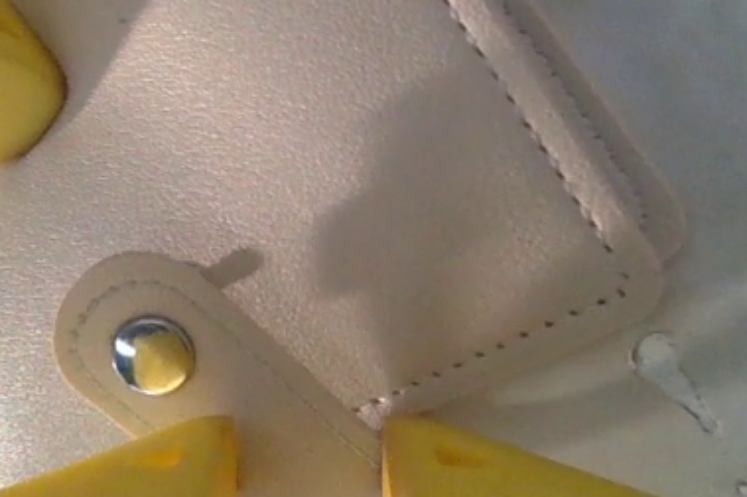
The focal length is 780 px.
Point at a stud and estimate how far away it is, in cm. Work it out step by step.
Location: (152, 354)
Edge pixels: (113, 355), (196, 355)
Apparent size = 196 - 113 = 83 px
Actual size ≈ 1.1 cm
Distance from the camera = focal length · actual size / apparent size = 780 · 1.1 / 83 = 10.3 cm
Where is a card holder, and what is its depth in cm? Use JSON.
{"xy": [326, 95], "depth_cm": 8.6}
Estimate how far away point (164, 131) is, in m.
0.097
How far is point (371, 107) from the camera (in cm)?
8.4
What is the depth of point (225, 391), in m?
0.096
